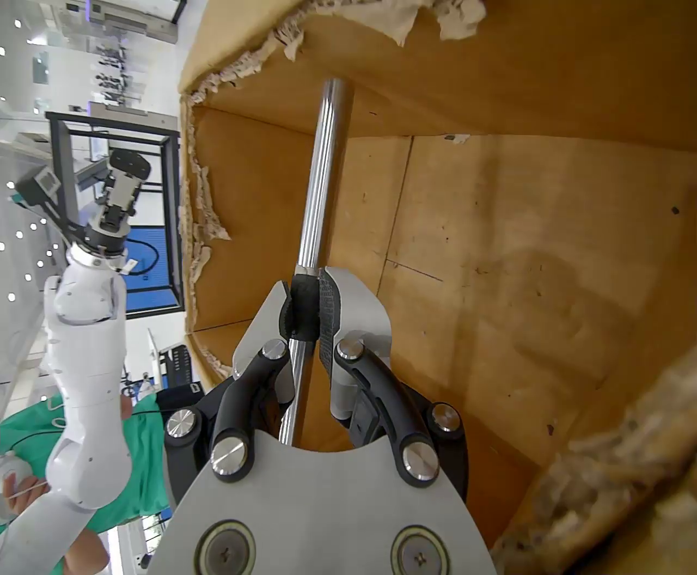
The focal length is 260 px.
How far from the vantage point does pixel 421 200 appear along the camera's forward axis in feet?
0.735

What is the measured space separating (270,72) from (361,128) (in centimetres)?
11.3

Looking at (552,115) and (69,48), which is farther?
(69,48)

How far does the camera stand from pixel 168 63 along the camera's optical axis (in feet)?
11.726

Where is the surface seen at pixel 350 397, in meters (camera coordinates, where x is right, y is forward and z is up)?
(0.006, 0.088, -0.039)

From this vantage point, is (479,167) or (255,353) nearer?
(255,353)

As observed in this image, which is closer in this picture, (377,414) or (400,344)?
(377,414)

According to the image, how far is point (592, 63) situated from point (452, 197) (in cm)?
13.0

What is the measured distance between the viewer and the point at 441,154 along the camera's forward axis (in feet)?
0.673

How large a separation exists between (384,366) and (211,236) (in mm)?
221

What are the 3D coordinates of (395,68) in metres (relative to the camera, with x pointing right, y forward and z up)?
(0.027, 0.109, 0.094)

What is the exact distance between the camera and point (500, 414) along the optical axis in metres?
0.190

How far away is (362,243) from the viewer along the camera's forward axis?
28.5cm

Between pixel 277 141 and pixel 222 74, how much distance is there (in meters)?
0.110

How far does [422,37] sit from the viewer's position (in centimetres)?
8.3

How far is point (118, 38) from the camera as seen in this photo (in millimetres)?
3206

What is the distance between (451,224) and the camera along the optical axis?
0.676ft
